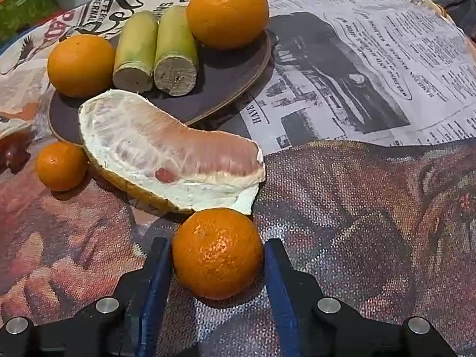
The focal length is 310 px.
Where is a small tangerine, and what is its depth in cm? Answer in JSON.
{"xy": [217, 253], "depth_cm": 10.9}
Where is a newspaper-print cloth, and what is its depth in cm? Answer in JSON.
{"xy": [372, 54], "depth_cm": 21.8}
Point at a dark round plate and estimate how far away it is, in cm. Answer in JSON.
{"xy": [229, 84], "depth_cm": 21.1}
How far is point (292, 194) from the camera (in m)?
0.148
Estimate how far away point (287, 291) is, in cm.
8.5
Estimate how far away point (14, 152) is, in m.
0.207
